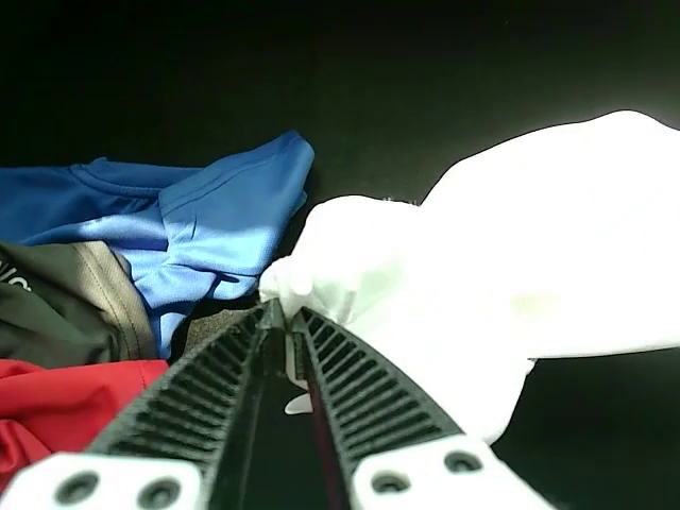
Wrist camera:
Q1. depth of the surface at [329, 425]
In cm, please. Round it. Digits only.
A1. 9

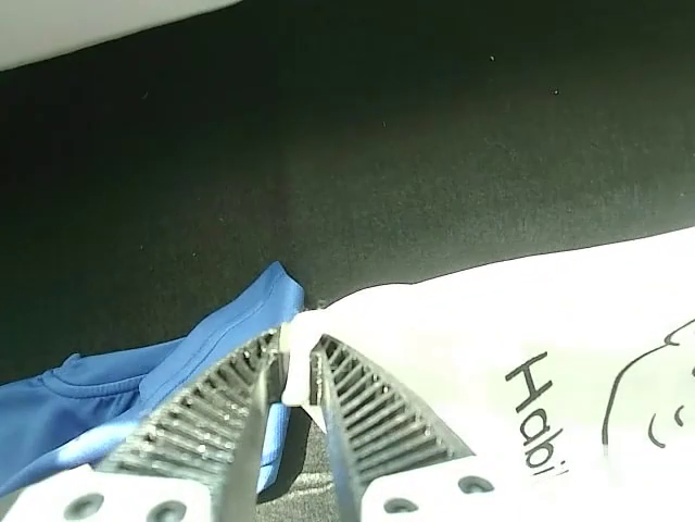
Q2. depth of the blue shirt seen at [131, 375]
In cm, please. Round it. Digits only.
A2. 27

